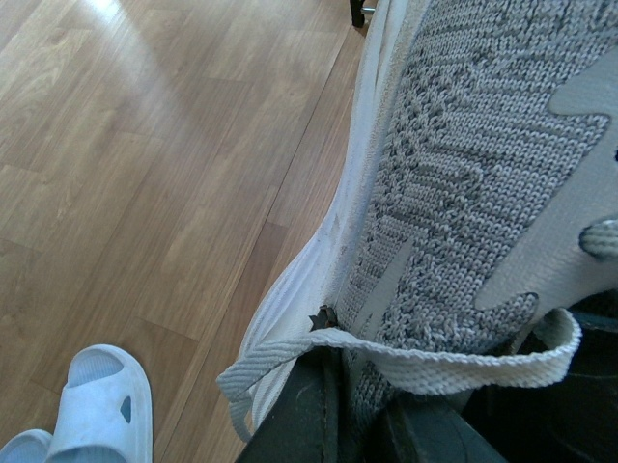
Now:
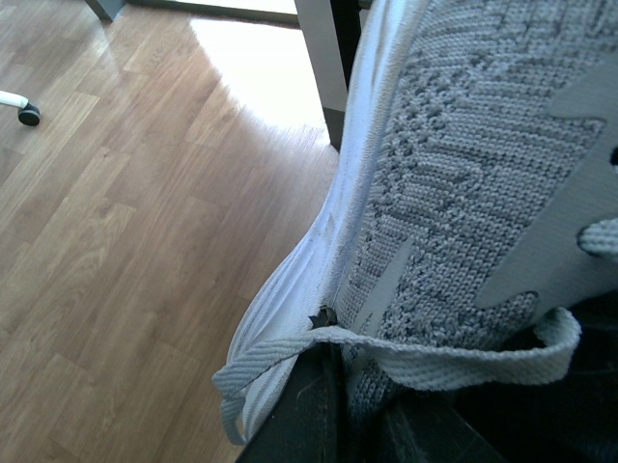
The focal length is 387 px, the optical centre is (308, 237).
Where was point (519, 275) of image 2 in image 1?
moved
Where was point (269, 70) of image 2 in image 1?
hidden
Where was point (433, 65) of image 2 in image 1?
moved
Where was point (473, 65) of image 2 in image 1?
moved
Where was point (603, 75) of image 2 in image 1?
moved
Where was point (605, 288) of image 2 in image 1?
on the gripper
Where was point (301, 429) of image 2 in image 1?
on the gripper
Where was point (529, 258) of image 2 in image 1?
moved
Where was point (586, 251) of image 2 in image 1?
on the gripper
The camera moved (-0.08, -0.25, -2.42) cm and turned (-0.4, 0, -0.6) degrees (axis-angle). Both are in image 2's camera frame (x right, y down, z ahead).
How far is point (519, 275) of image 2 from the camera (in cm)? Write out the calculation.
In image 1: it moved, so can't triangulate
Depth ≈ 6.5 cm
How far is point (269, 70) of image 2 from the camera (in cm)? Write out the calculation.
In image 1: hidden, so can't triangulate
Depth ≈ 93.2 cm
